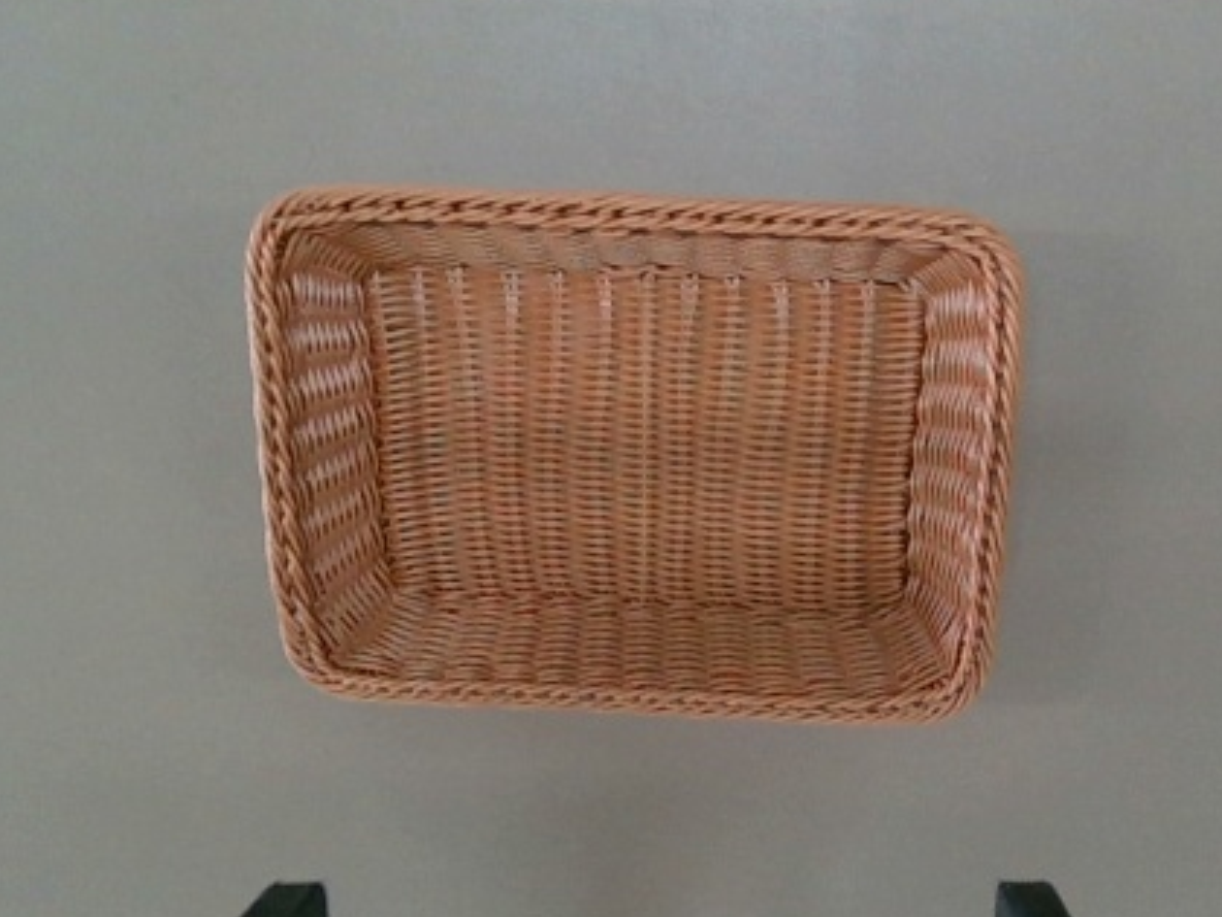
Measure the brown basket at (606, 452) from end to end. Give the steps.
Physical span ≈ 33.5 cm
Opposite edges: (261, 436), (1007, 471)
Apparent span = sqrt((1007 - 261)^2 + (471 - 436)^2) = 747 px
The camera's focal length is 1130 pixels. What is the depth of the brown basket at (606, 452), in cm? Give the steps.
Depth = focal length * physical span / apparent span = 1130 * 33.5 / 747 = 50.7 cm
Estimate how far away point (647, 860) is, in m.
0.629
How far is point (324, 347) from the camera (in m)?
0.526
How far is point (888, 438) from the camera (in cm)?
55.7
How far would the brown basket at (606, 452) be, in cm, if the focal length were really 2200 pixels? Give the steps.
Depth = focal length * physical span / apparent span = 2200 * 33.5 / 747 = 98.7 cm
